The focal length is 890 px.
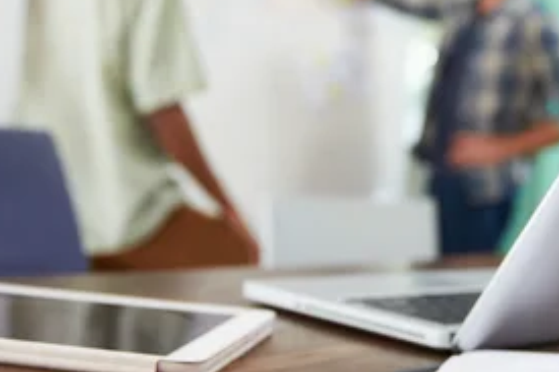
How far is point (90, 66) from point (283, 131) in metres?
0.73

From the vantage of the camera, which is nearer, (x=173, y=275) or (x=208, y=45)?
(x=173, y=275)

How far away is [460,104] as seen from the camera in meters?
3.16

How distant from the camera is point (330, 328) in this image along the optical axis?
2.52 feet

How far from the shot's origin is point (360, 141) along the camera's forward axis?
3.14 meters

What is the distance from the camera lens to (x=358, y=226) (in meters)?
1.85

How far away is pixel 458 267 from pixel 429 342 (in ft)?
2.20

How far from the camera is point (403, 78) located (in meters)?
3.27

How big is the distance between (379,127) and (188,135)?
34.8 inches

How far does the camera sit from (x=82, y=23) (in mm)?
2361

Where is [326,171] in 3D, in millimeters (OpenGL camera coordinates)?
(159, 48, -3007)

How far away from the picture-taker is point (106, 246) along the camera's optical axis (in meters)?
2.42

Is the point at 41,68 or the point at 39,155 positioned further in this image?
the point at 41,68

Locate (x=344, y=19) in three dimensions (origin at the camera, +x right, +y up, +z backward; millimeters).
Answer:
(223, 569, -3032)

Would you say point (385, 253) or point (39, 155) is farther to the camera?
point (385, 253)

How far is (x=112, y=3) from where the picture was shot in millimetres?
2393

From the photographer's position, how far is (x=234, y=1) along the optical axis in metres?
2.73

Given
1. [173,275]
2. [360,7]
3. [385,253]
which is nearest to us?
[173,275]

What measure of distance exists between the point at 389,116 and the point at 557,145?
24.0 inches

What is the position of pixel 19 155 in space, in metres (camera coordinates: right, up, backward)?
(-0.37, 0.04, -1.31)

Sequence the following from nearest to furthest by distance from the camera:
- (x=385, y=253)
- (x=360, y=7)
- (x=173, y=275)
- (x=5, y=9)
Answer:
(x=173, y=275) → (x=385, y=253) → (x=5, y=9) → (x=360, y=7)

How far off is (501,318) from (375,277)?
40 centimetres

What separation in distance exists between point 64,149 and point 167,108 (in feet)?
1.06
